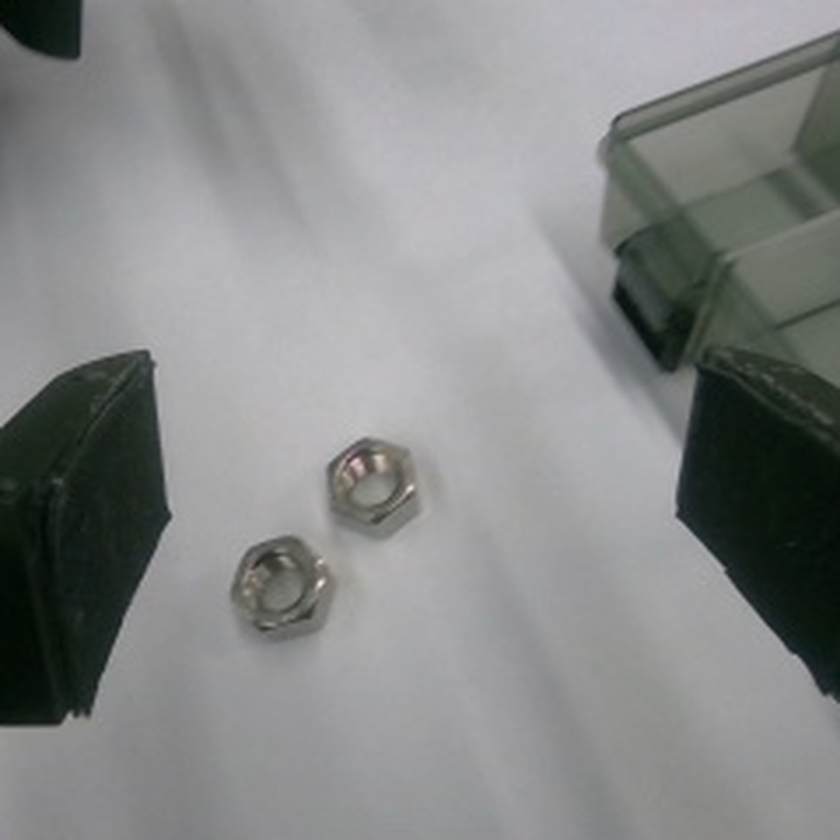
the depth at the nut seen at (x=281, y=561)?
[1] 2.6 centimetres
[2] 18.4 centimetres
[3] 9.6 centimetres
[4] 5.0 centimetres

2

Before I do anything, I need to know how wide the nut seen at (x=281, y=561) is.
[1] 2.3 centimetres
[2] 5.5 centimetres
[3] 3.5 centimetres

1

